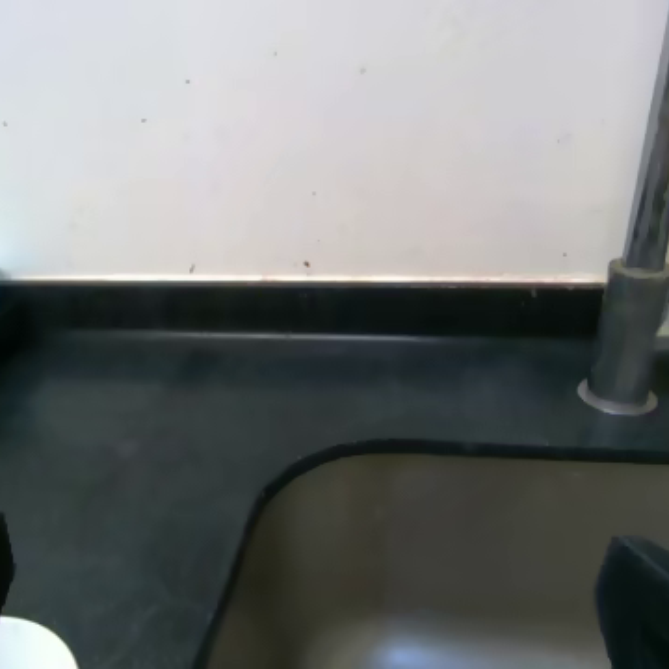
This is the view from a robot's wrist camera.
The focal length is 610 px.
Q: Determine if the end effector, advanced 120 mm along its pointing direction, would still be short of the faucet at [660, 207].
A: yes
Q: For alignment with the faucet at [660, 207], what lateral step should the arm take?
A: 0.198 m to the right
